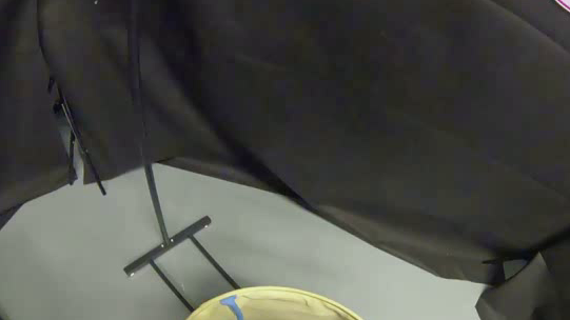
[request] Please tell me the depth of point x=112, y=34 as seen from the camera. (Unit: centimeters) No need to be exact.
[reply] 76 centimeters.
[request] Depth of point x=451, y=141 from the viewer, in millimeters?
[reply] 654 millimeters, roughly.
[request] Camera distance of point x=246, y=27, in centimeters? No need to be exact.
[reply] The depth is 66 centimeters.
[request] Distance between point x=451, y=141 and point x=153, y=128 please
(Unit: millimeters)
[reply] I get 785 millimeters.
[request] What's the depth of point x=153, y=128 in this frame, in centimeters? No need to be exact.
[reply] About 93 centimeters from the camera.
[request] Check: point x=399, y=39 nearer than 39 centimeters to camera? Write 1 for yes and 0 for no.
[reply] 0
